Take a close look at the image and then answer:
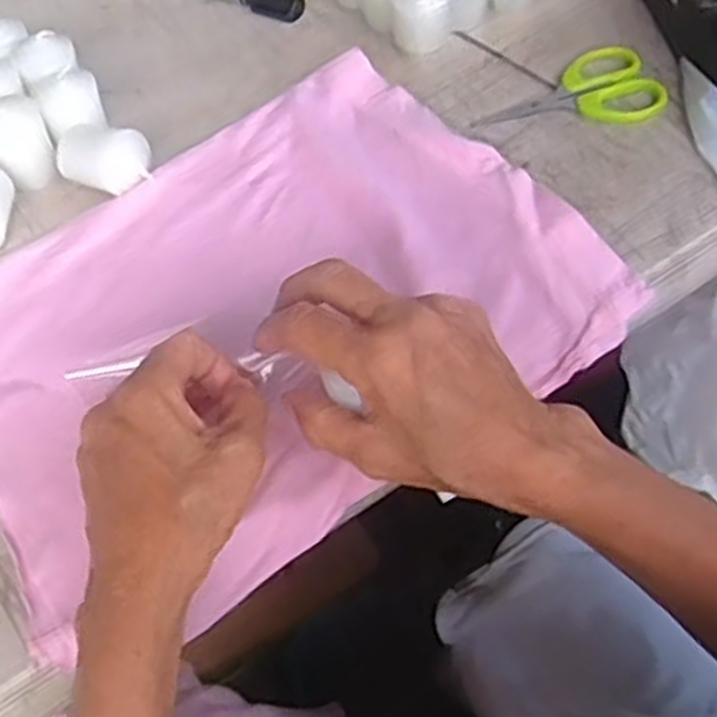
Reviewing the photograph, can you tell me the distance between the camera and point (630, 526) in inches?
13.97

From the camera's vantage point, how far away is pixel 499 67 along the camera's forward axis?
566 millimetres

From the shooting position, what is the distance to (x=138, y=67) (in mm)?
590

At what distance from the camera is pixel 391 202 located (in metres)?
0.491

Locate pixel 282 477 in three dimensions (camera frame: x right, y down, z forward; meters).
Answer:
(-0.034, 0.053, 0.405)

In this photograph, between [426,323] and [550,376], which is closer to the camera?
[426,323]

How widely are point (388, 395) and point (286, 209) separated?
184mm

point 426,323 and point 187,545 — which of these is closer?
point 187,545

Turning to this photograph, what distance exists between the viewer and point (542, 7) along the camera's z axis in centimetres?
59.8

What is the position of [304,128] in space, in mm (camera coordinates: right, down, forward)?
(-33, -141, 527)

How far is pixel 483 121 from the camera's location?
1.758 feet

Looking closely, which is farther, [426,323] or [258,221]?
[258,221]

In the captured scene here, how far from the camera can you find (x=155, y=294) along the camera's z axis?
1.559 ft

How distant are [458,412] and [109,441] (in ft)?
0.445

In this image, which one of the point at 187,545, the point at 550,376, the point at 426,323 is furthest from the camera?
the point at 550,376

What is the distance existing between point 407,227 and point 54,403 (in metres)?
0.206

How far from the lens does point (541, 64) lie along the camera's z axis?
0.561 meters

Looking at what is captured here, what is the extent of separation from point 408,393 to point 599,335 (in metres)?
0.152

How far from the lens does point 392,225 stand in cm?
48.3

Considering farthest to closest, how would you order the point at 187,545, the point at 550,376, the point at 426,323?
the point at 550,376 > the point at 426,323 > the point at 187,545

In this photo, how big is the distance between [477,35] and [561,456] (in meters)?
0.342

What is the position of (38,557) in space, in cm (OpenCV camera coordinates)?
(-14.3, 8.8, 40.2)

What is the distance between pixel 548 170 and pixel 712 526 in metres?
0.229
